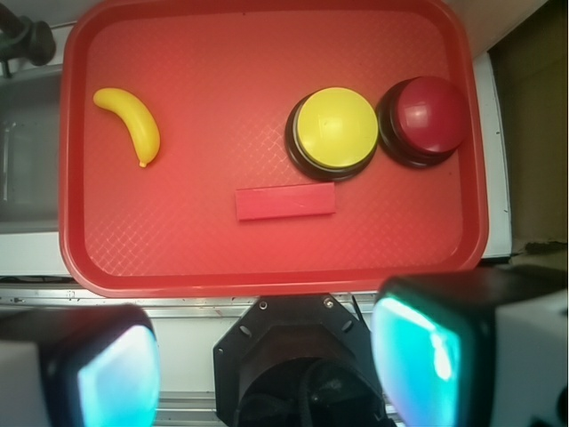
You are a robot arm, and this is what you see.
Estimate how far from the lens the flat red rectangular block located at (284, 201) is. Approx. 28.7 cm
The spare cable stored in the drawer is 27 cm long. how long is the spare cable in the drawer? The spare cable is 27 cm long.
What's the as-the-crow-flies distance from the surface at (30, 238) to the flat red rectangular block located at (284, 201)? Approx. 28.9 cm
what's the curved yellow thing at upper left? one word Banana
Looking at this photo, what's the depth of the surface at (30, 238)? Approx. 31.3 cm
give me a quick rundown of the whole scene A red tray holds a yellow banana, a flat red rectangular block and two round push buttons with dark bases, one yellow and one red. The gripper's fingers show at the bottom corners, glowing blue-green, with a black mount between them. Part of a grey basin is visible on the left.
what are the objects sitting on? A red tray
